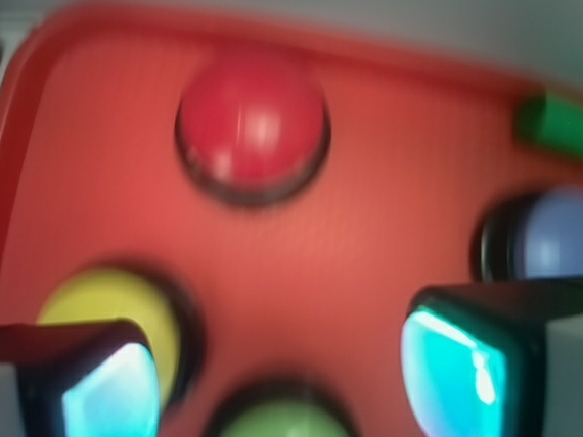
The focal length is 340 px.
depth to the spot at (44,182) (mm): 184
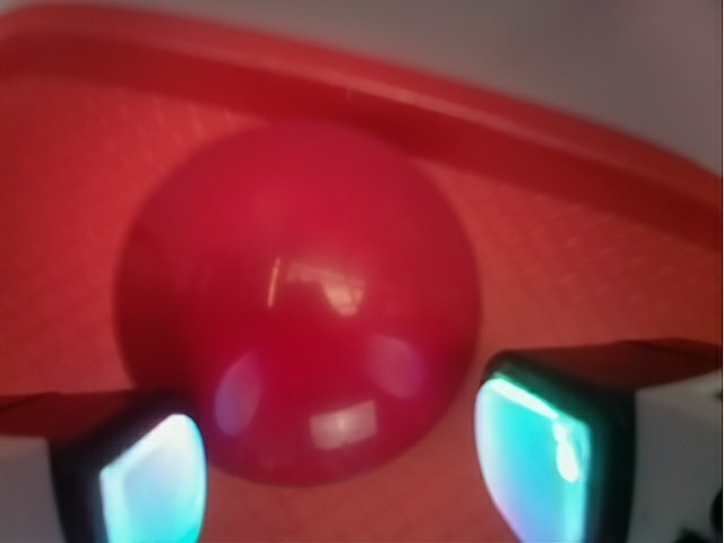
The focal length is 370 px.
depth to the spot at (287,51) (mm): 99
